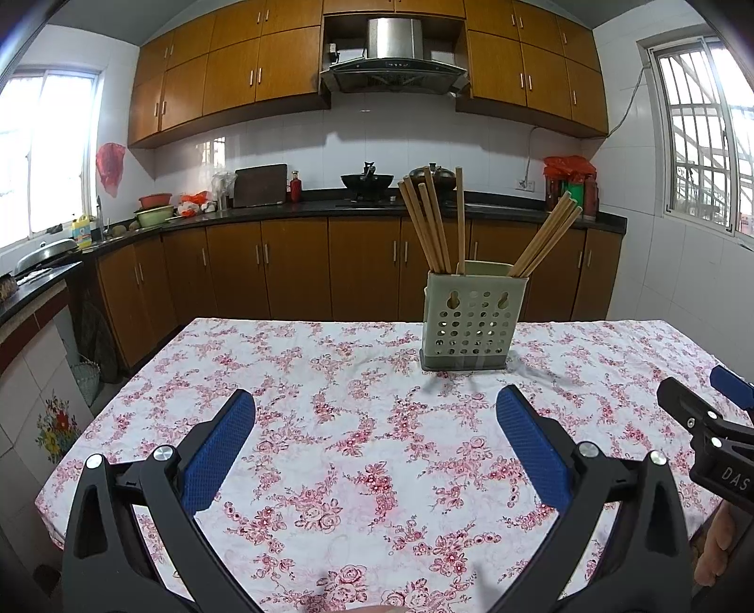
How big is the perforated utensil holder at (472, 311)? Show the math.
Actual span ≈ 15.6 cm
Edges: (469, 369), (478, 261)
Span in pixels = √((478 − 469)² + (369 − 261)²) = 108 px
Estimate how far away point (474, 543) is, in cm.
16.6
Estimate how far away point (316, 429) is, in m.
0.295
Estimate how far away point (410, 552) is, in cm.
16.4
